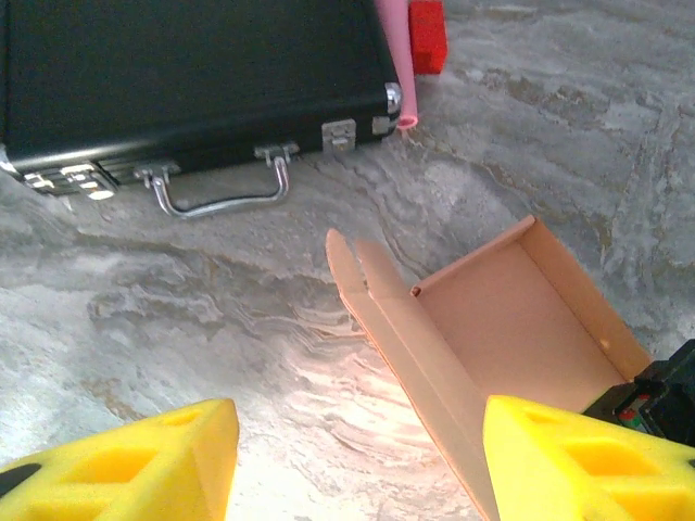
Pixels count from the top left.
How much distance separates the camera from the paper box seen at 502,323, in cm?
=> Around 33.4 centimetres.
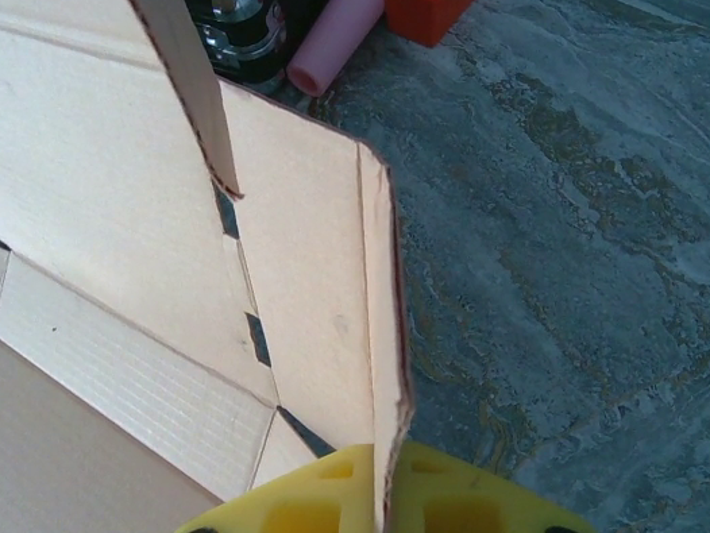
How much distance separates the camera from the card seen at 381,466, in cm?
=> Around 6.8 centimetres.
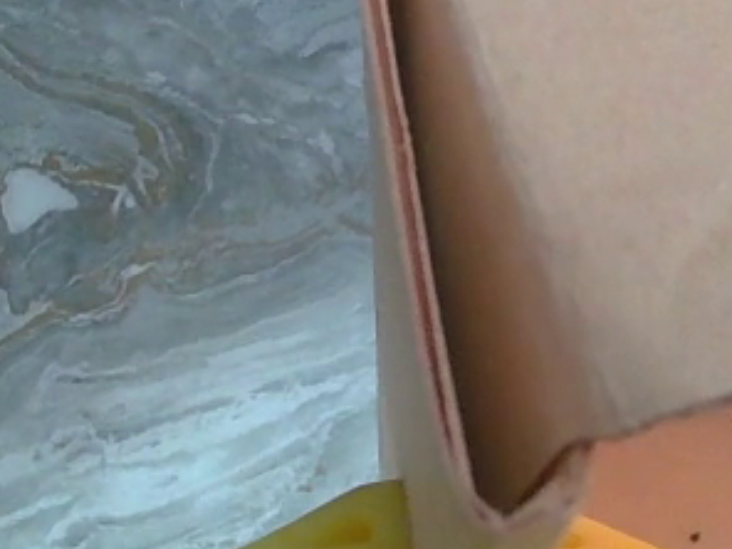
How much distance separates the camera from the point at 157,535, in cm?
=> Around 30.3 centimetres.
